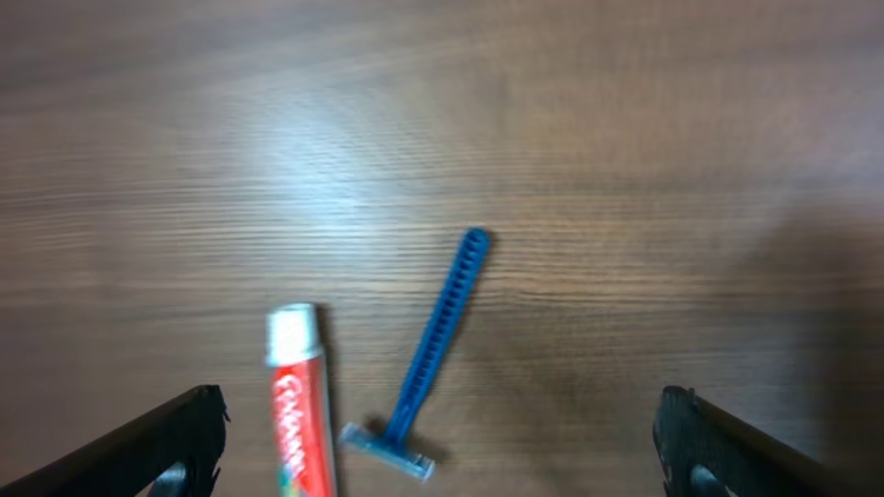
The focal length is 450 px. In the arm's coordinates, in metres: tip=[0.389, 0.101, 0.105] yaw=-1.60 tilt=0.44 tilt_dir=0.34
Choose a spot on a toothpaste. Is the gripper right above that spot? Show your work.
Toothpaste: pixel (296, 359)
Going straight down, the gripper lands at: (481, 309)
Error right in the picture ≈ -0.083 m
Error up in the picture ≈ -0.023 m
Picture right, in the arm's axes = (cos(yaw), sin(yaw)) = (cos(-1.60), sin(-1.60)) = (-0.029, -1.000)
Picture up, in the arm's axes = (-sin(yaw), cos(yaw)) = (1.000, -0.029)
Move = error right × picture right + error up × picture up = -0.083 × (-0.029, -1.000) + (-0.023) × (1.000, -0.029) = (-0.021, 0.084) m
Target = tip + move = (0.389, 0.101) + (-0.021, 0.084) = (0.368, 0.185) m
Distance to move = √((-0.021)² + 0.084²) = 0.087 m
Lined up (within 0.02 m)? 0.087 ≥ 0.02, so no
